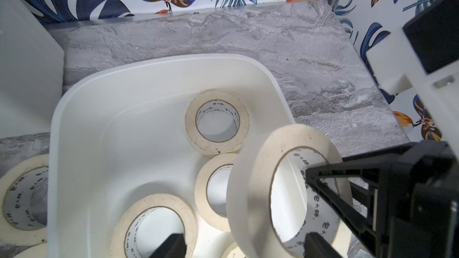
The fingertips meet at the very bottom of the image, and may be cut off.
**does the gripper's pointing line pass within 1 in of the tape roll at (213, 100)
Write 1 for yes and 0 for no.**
0

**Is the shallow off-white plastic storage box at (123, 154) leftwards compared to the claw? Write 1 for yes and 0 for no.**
1

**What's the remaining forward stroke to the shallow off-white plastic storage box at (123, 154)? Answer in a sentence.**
The forward distance from the fingertips along the gripper's axis to the shallow off-white plastic storage box at (123, 154) is 20.2 cm.

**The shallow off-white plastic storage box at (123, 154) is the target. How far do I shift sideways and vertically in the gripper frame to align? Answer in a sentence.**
The in-plane displacement from the gripper axis to the shallow off-white plastic storage box at (123, 154) amounts to 21.2 cm to the left and 6.2 cm down.

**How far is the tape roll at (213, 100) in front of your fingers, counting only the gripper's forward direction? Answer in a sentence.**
The forward offset of the tape roll at (213, 100) from the gripper's fingertips along the approach axis is 26.8 cm.

